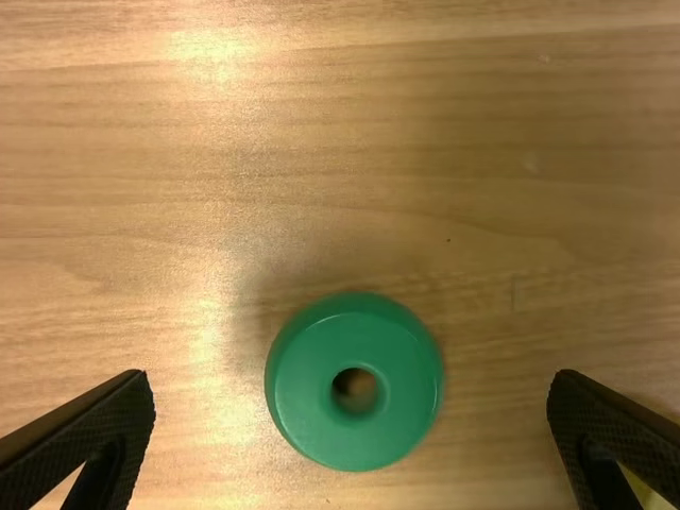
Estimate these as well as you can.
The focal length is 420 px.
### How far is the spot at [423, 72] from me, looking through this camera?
roughly 13.7 cm

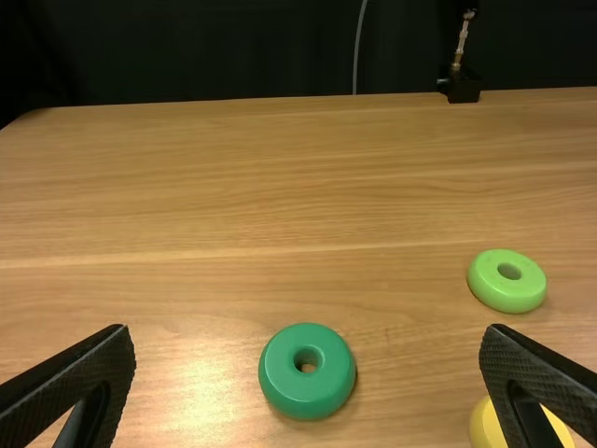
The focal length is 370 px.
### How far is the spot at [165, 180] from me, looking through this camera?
roughly 40.5 cm

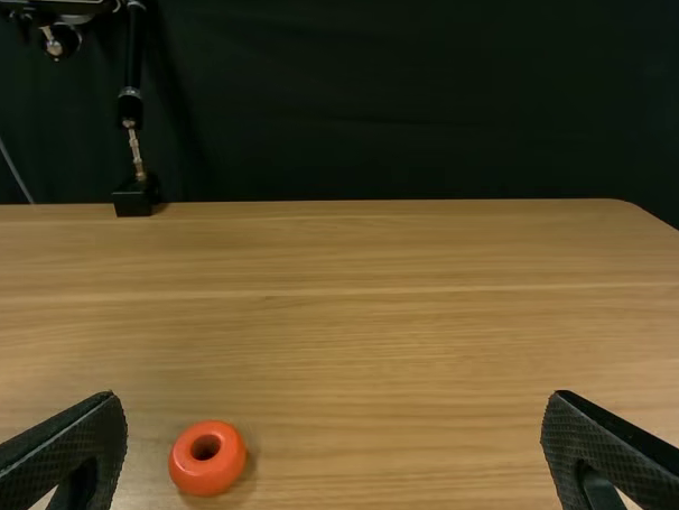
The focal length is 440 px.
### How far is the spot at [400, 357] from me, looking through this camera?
roughly 34.6 cm

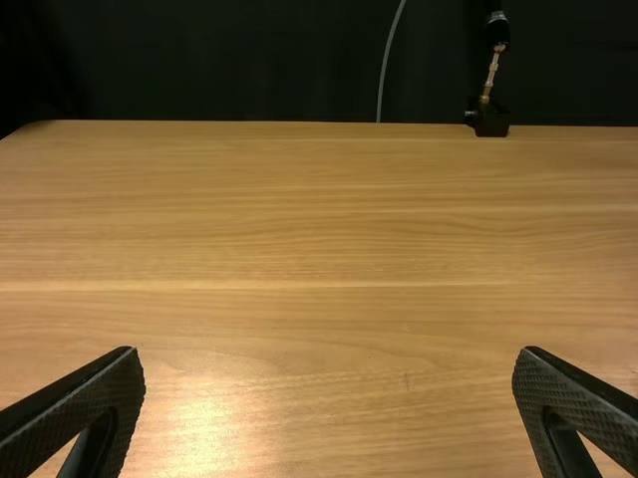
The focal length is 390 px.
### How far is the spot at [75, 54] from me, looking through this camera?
roughly 57.3 cm

